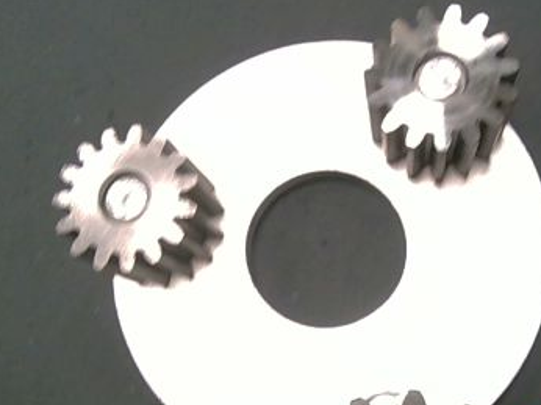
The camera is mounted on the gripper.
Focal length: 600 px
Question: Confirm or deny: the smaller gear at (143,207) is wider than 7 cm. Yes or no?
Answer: No

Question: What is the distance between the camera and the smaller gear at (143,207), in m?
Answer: 0.165 m

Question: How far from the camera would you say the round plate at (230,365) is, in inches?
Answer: 7.1 in

